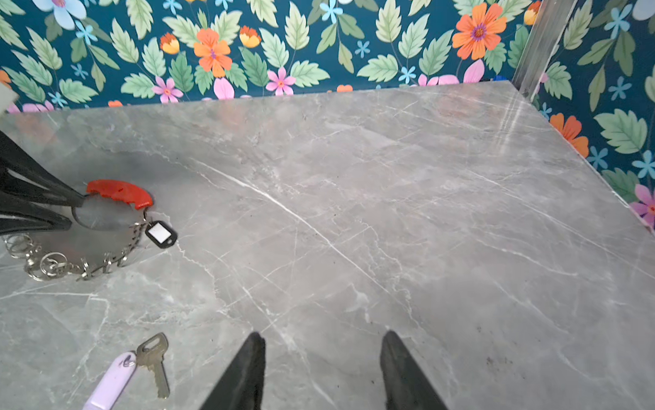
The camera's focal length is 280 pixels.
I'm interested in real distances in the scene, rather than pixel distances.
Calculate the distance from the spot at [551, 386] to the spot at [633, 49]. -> 16.1 inches
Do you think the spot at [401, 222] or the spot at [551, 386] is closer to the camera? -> The spot at [551, 386]
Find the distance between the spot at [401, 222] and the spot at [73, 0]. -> 26.0 inches
